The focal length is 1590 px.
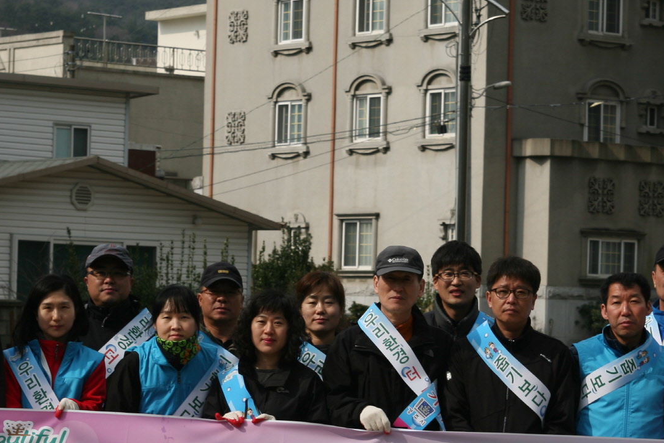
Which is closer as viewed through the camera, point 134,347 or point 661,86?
point 134,347

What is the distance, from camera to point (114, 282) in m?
7.78

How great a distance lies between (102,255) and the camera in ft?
25.3

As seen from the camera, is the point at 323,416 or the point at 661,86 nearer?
the point at 323,416

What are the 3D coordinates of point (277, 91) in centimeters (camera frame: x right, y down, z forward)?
(-174, -411, 5034)

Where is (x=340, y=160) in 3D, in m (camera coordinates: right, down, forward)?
(0.24, -1.87, 48.67)

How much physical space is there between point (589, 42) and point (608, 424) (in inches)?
1602

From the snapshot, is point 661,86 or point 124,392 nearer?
point 124,392

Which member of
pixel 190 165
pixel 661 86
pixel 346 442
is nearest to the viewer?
pixel 346 442

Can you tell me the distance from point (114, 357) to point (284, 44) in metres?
43.0

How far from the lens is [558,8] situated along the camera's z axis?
152ft

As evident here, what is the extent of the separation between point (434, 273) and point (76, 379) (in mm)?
1753

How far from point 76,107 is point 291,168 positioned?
10478 mm

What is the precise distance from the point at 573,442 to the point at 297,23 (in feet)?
145

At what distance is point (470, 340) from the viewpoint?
7.01 metres

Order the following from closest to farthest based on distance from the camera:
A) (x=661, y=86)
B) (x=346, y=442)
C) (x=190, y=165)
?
(x=346, y=442), (x=661, y=86), (x=190, y=165)

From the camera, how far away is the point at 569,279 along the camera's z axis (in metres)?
45.0

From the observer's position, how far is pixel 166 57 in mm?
71440

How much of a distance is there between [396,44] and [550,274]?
831 centimetres

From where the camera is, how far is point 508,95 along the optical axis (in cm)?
4502

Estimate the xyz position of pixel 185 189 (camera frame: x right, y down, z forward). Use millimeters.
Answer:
(-3861, -832, 41778)

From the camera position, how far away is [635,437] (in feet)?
22.4

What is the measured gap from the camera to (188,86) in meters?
61.4
